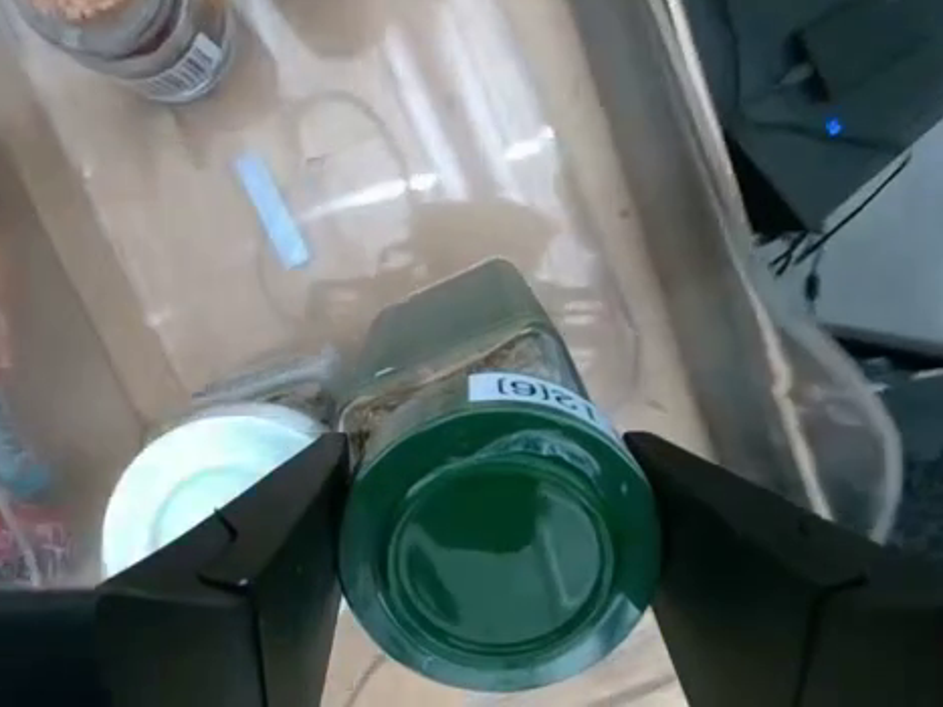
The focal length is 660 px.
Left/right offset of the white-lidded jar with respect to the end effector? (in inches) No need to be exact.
2 to the left
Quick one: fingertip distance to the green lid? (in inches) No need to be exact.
1
